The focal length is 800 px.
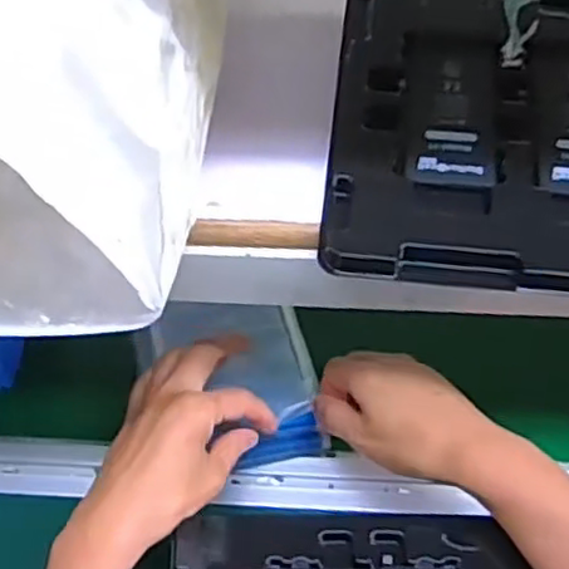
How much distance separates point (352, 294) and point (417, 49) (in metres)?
0.132

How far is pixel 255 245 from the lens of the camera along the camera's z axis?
0.385 m

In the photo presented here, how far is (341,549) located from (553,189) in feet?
0.695

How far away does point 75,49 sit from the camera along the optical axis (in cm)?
27.3

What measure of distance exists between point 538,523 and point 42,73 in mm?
310

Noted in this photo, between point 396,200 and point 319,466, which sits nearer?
point 396,200

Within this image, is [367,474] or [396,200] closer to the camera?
[396,200]

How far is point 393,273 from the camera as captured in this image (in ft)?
1.183

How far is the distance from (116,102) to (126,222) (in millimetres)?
41

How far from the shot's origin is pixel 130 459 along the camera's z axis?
42.6 centimetres

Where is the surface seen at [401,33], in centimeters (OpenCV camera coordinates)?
(6.0, -12.7, 44.7)

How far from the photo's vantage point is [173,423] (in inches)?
16.89

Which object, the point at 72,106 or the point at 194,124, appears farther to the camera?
the point at 194,124

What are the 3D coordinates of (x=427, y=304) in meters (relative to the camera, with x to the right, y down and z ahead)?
(0.072, 0.012, 0.411)

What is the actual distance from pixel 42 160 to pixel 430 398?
269 mm

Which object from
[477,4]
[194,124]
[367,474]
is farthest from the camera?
[367,474]

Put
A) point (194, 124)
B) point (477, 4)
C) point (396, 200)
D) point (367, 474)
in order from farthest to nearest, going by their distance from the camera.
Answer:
point (367, 474) > point (477, 4) > point (396, 200) > point (194, 124)

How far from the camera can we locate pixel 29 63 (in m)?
0.261

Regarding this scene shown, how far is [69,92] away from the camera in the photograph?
10.69 inches

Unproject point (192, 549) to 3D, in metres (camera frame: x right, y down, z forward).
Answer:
(-0.065, 0.188, 0.540)

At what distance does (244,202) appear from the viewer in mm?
393

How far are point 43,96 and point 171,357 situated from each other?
0.242 meters

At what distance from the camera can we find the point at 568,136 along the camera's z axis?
0.405 meters
